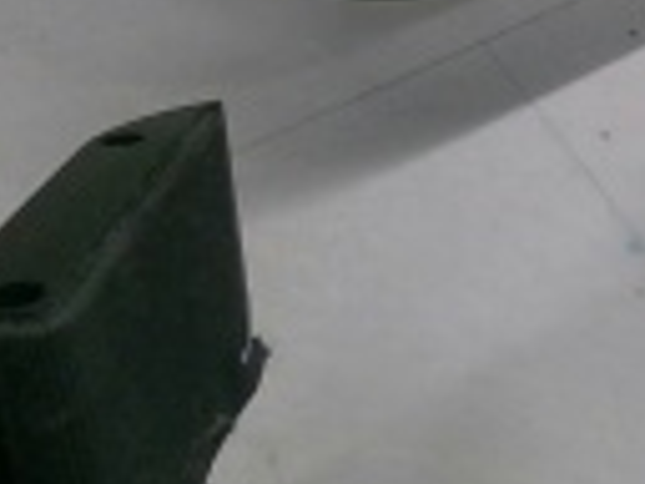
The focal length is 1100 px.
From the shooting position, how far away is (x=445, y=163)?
0.16 metres

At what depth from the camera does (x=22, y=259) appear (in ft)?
0.28

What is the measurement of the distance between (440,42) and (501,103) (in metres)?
0.01

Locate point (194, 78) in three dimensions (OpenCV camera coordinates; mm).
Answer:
(-18, -24, 172)

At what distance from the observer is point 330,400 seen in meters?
0.15

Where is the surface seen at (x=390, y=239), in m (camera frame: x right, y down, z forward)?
(0.010, 0.000, 0.158)

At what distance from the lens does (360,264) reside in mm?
156

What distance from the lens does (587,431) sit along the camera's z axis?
0.469 feet

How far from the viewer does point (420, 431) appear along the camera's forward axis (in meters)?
0.14

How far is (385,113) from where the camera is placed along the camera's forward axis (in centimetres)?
16.9

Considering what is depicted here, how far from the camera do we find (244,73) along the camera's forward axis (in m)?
0.17

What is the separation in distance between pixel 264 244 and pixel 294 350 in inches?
0.66

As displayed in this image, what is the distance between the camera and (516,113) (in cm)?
16.8

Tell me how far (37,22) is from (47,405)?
0.11m

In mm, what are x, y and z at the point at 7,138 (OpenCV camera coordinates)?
(-43, -14, 168)
